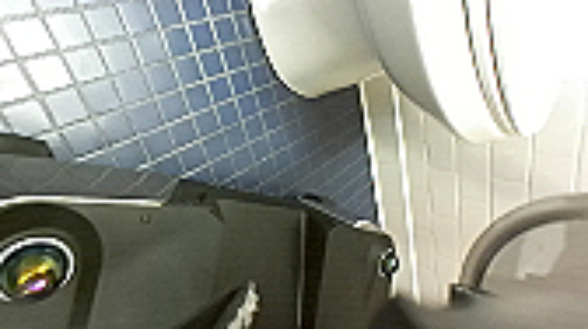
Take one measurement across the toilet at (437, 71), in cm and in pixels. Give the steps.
True size ~ 49.0 cm
Endpoints: (278, 71), (558, 71)
Size in the image = 558 - 278 = 280 px
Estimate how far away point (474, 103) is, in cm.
41.9
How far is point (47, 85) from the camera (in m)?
0.448
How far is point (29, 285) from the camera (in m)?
0.226
